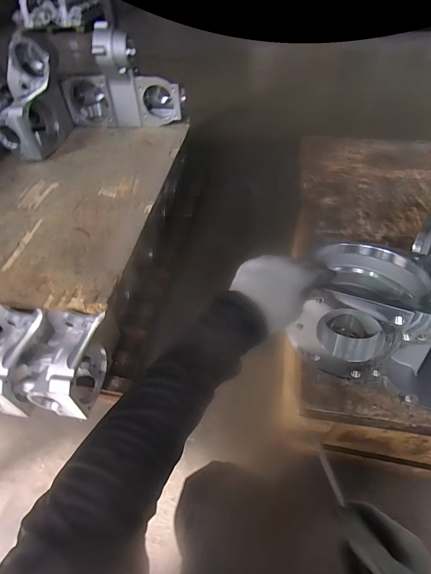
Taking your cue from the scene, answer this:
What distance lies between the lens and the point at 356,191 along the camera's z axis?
34.72 inches

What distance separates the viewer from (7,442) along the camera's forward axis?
3.086 feet

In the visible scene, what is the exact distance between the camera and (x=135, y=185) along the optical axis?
101.9 centimetres

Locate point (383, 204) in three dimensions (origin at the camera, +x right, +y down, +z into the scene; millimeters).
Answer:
(441, -216, 843)

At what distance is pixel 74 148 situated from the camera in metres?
1.205

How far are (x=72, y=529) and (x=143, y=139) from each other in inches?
49.42

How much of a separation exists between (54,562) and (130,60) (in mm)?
1364

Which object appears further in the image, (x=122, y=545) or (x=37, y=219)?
(x=37, y=219)

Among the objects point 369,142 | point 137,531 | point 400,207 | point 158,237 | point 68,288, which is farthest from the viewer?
point 158,237

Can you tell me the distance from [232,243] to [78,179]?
779mm

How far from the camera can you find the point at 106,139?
125.6 centimetres

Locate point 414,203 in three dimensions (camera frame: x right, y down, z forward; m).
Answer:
(0.514, -0.215, 0.830)

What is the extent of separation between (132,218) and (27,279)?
1.021 feet

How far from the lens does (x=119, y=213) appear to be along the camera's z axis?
930mm

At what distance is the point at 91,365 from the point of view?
3.094ft

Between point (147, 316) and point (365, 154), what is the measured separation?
0.904 m

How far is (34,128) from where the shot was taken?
120.0cm

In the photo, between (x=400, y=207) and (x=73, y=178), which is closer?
(x=400, y=207)

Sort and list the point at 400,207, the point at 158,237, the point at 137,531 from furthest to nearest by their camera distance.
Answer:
the point at 158,237, the point at 400,207, the point at 137,531

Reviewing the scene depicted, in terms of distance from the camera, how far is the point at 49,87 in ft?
3.737

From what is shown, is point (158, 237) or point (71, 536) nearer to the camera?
point (71, 536)

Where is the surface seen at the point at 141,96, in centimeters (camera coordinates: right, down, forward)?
(-28.5, -73.7, 124.4)

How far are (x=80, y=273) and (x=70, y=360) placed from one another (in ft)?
0.707
